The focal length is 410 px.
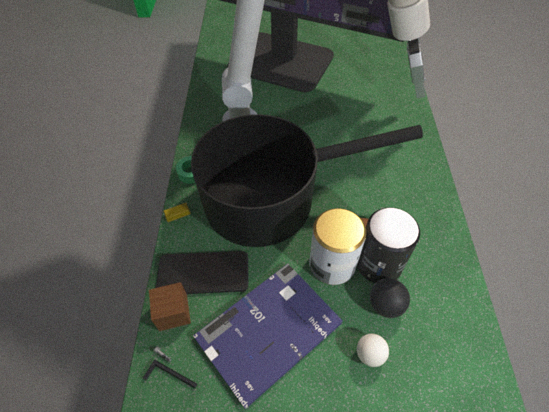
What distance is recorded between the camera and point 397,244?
1.813 feet

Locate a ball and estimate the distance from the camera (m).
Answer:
[372, 350], 0.538 m

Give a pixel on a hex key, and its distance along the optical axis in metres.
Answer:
(169, 371), 0.560 metres

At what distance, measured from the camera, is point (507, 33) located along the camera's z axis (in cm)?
226.1

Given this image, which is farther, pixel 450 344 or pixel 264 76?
pixel 264 76

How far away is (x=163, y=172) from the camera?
5.611 ft

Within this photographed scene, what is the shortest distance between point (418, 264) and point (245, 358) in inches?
12.21

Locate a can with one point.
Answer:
[336,245]

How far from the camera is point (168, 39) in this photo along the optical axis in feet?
7.48

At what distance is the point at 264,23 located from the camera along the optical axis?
107.5 centimetres

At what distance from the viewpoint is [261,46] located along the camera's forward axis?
996 mm

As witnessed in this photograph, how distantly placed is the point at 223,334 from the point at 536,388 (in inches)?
43.59

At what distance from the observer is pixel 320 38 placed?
40.57 inches

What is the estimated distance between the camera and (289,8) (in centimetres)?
85.4

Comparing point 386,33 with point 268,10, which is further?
point 268,10

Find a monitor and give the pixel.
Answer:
(305, 56)

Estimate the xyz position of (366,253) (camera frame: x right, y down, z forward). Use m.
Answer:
(0.135, 0.070, 0.594)

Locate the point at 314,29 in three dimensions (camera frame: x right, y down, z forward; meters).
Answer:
(0.104, -0.458, 1.054)

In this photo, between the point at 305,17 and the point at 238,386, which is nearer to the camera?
the point at 238,386

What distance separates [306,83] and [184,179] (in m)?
0.36

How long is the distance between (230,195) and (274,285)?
0.646 ft
